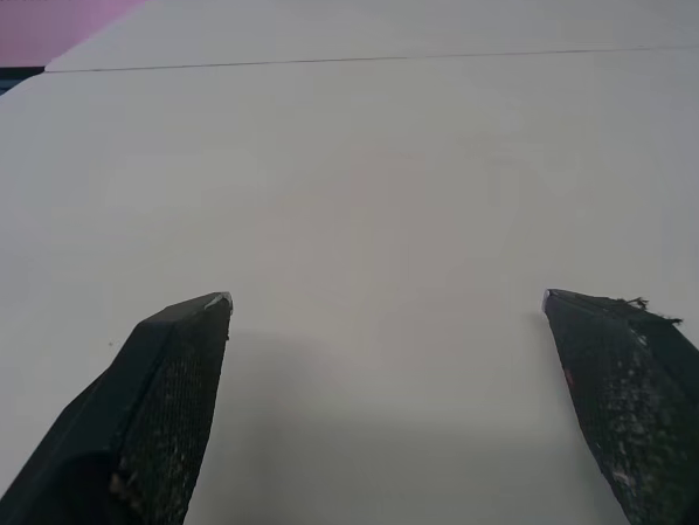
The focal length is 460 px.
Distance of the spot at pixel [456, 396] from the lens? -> about 9.9 centimeters
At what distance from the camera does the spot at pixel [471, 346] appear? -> about 10.7 centimeters
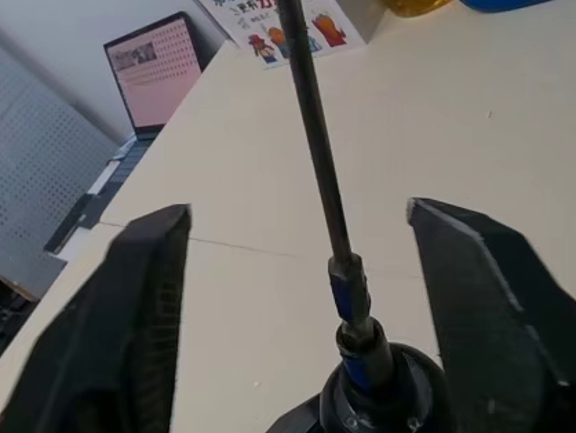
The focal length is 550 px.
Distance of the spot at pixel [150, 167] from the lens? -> about 69.6 centimeters
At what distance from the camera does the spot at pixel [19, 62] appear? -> about 138.6 centimeters
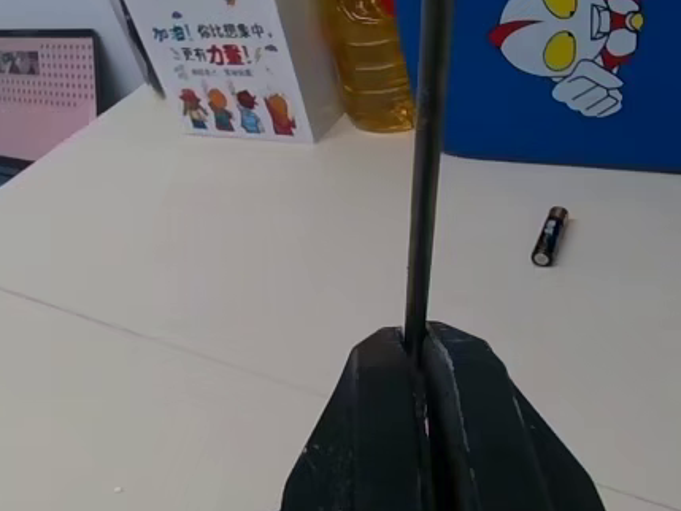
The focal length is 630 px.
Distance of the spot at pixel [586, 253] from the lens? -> about 38.2 centimeters
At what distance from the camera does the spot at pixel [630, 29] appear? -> about 37.1 centimeters
